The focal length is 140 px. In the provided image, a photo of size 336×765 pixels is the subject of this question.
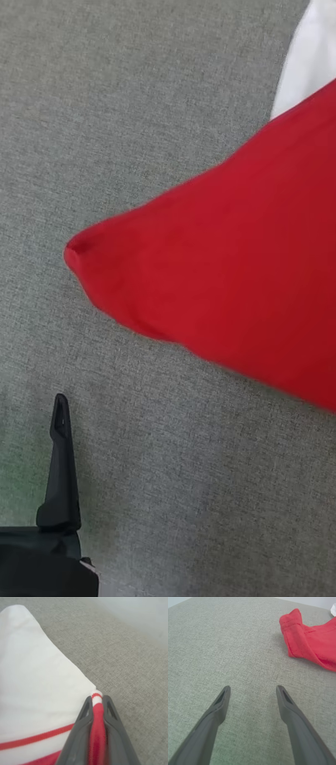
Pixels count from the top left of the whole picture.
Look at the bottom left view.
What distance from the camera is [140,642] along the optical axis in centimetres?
12.8

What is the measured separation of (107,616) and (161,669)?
86 mm

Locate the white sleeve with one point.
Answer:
[18, 675]

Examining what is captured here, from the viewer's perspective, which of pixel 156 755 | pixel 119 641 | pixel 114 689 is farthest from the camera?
pixel 119 641

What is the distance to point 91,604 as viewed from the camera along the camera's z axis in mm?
171

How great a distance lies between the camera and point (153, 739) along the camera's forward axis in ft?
0.249

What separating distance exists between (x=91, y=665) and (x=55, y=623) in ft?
0.218

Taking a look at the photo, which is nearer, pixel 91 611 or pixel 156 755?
pixel 156 755

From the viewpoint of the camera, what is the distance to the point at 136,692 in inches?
3.66

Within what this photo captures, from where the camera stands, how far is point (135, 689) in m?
0.095

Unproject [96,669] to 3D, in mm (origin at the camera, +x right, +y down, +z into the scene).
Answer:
(11, -9, 109)

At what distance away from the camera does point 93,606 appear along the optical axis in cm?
16.9

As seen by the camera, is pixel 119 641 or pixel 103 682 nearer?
pixel 103 682

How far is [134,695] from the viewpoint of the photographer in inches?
3.61

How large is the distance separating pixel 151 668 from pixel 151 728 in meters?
0.051

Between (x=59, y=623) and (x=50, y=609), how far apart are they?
1.05 inches

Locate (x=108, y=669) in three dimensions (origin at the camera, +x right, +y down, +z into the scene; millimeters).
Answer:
(20, -9, 108)

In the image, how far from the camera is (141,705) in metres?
0.087
